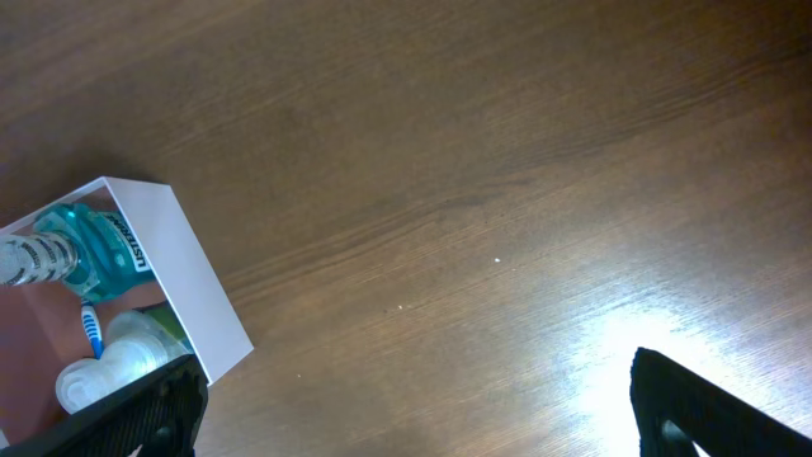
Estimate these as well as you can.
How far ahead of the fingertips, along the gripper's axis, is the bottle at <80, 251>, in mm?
Around 178 mm forward.
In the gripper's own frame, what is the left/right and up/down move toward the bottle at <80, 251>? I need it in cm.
To center the bottle at <80, 251> on the tool axis, the gripper moves 22.5 cm left and 6.2 cm down.
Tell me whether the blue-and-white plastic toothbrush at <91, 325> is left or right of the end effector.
Left.
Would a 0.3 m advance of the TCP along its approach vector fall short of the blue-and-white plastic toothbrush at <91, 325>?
no
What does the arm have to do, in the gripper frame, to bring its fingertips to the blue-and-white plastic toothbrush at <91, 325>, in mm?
Go 264 mm left, 148 mm down and 206 mm forward.
